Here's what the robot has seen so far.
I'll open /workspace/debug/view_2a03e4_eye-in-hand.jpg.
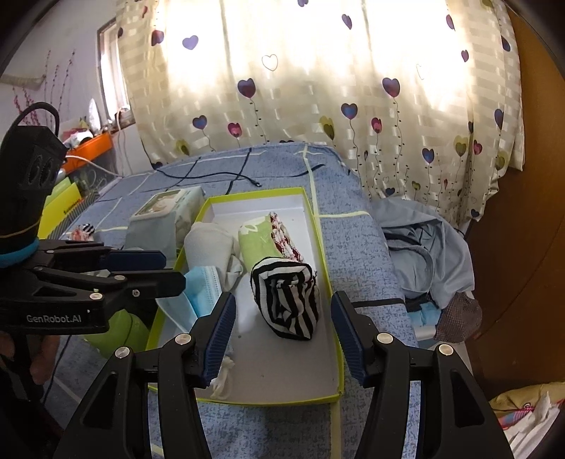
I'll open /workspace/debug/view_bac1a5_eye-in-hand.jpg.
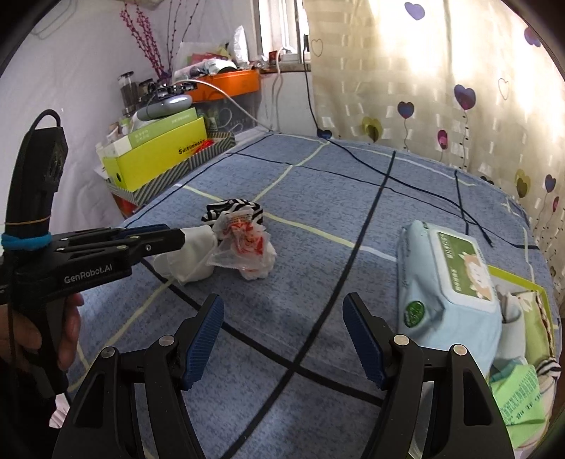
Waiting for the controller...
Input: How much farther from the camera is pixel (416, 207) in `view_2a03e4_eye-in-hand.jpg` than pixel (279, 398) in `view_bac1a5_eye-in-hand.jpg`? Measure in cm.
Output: 44.8 cm
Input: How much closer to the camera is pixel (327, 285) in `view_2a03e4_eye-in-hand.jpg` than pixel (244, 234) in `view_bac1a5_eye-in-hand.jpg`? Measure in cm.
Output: 2.9 cm
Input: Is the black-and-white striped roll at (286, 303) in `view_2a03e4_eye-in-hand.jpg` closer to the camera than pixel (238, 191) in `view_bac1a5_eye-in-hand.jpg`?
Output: yes
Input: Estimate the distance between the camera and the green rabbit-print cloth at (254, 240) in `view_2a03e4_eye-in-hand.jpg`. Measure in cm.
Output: roughly 23.4 cm
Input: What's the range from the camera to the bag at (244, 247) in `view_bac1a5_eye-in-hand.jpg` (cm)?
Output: roughly 20.3 cm
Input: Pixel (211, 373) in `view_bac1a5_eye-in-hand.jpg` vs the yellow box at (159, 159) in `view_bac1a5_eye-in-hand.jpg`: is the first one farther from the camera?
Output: no
